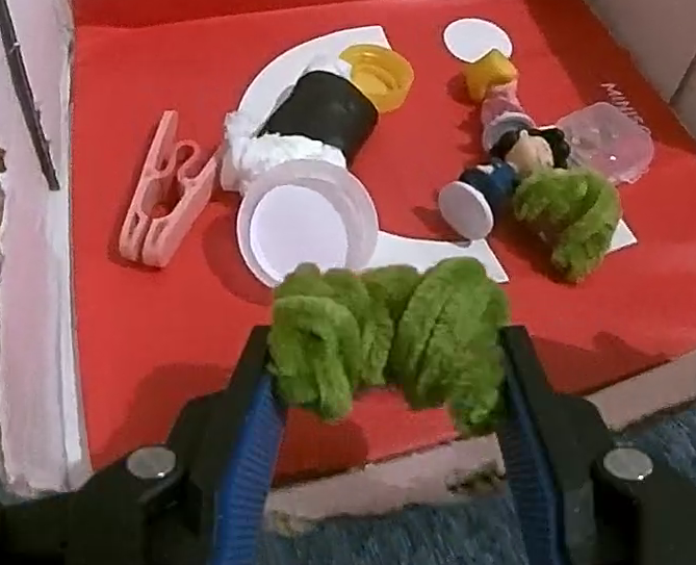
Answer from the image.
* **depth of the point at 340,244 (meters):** 0.194
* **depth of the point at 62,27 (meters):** 0.232
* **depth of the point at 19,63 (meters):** 0.164
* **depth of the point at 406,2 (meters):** 0.277
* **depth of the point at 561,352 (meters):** 0.189
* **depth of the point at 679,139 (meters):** 0.248
